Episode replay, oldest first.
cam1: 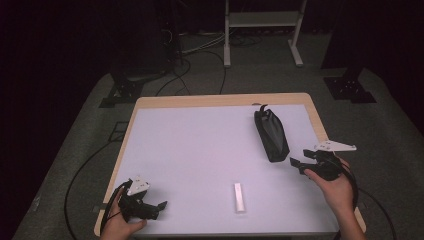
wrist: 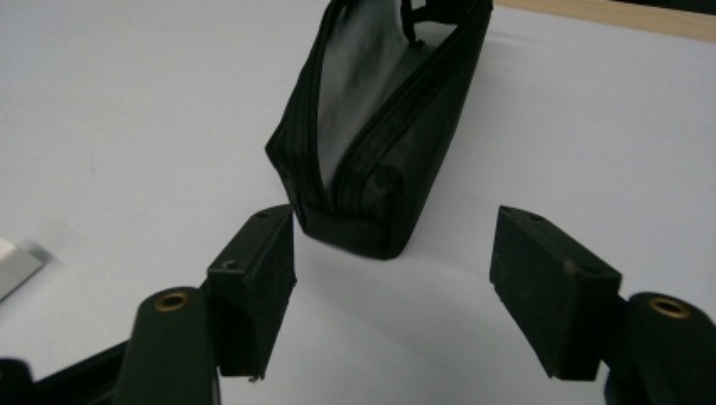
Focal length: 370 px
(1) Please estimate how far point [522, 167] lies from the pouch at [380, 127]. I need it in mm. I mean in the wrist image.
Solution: Best guess: 109 millimeters.
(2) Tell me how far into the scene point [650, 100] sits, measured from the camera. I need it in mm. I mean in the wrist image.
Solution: It's roughly 237 millimeters from the lens.
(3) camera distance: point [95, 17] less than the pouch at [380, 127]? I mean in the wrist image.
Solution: no
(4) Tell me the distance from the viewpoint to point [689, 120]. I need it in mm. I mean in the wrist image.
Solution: Maybe 224 millimeters.
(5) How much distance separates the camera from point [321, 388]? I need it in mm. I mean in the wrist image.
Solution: Its depth is about 149 millimeters.
